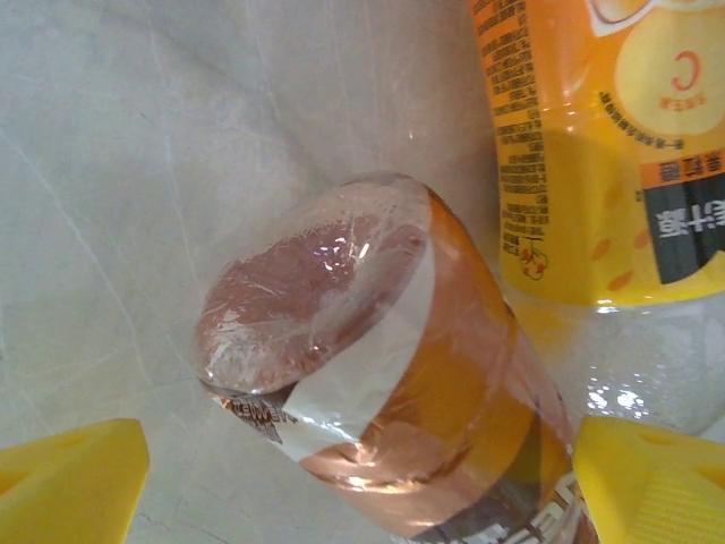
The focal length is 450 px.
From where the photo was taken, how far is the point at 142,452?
0.300ft

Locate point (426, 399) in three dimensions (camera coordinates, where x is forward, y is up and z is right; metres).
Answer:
(0.066, -0.019, 0.010)

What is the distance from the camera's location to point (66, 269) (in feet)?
0.329

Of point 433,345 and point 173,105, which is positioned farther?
point 173,105

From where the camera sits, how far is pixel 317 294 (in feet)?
0.241

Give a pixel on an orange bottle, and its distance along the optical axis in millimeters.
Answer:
(600, 147), 97 millimeters

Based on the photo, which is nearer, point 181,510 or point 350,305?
point 350,305

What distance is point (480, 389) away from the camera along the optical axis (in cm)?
7.2

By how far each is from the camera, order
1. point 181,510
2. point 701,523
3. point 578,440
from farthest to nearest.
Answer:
point 181,510 → point 578,440 → point 701,523

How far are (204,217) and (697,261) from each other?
115mm

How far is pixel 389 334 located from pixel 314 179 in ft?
0.232

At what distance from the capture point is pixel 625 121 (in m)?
0.094

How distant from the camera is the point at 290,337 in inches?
2.73

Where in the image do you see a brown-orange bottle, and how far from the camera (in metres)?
(373, 363), 0.062 metres

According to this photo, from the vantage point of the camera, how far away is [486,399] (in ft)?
0.240

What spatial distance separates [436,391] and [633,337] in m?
0.070

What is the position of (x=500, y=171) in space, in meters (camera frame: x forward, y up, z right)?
(0.125, 0.029, 0.041)

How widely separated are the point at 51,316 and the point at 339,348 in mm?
78

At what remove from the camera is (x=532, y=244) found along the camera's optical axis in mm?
114
